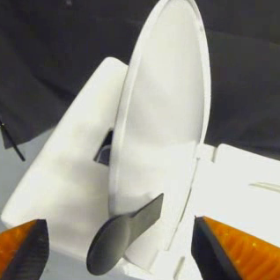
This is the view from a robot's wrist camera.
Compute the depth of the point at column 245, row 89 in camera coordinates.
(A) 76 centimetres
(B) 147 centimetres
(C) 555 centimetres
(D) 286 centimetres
A
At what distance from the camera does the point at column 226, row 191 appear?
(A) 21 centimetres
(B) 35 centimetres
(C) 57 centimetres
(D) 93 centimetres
C
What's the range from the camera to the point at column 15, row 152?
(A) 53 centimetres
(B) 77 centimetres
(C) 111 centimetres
C
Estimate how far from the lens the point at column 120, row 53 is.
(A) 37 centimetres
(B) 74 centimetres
B
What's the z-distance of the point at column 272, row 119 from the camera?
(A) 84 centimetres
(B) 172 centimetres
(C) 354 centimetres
A
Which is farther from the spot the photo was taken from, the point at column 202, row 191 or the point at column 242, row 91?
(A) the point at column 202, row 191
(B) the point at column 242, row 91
B
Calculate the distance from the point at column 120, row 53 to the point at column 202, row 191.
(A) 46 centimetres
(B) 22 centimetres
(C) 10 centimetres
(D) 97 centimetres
A
